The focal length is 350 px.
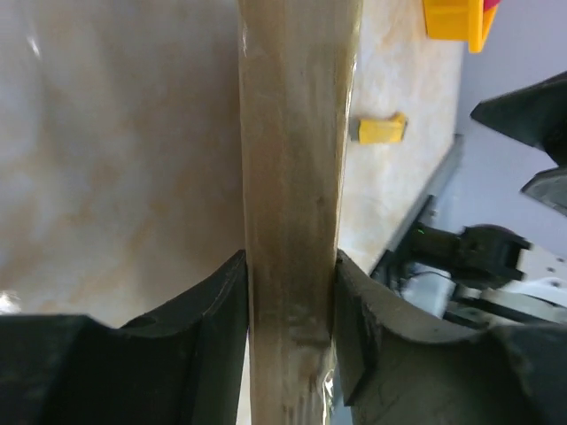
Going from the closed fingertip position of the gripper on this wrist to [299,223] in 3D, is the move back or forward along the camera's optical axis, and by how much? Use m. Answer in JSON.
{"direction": "back", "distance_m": 0.034}

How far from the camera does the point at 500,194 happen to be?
77.5 cm

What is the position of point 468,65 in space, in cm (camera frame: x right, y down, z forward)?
(34.6, -28.4, 65.8)

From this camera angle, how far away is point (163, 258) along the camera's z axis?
0.18 metres

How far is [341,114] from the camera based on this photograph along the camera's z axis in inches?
4.21

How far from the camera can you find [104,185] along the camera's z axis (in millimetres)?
150

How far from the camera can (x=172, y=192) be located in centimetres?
17.9

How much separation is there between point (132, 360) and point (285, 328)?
0.279 ft

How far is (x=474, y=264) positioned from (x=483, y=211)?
0.41 metres

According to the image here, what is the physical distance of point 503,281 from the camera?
0.47 metres

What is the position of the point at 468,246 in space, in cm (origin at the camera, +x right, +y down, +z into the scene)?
(26.2, 4.9, 50.0)

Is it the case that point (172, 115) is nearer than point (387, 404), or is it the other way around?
point (387, 404)

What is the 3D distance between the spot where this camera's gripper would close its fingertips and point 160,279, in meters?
0.08

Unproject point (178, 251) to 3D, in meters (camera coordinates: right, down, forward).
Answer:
(-0.061, 0.021, 0.191)

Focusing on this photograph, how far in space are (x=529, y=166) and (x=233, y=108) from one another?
734mm

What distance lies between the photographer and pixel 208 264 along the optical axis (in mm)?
212

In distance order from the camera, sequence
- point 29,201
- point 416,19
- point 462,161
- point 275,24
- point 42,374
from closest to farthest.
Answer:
point 42,374 < point 275,24 < point 29,201 < point 416,19 < point 462,161

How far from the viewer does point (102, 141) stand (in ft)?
0.47

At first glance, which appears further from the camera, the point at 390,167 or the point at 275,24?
the point at 390,167

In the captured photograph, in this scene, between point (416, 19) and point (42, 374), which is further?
point (416, 19)

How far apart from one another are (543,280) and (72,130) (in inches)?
21.36

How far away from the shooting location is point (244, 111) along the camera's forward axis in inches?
4.11

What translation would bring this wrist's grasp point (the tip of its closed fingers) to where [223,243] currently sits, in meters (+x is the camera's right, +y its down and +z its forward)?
(-0.042, 0.000, 0.070)

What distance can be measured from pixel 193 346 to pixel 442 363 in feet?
0.13

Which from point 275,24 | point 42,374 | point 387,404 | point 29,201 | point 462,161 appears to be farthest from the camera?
point 462,161

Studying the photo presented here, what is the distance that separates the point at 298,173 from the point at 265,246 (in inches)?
1.05

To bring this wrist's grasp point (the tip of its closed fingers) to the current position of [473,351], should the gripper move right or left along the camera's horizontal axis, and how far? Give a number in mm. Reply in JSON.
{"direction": "right", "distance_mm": 19}
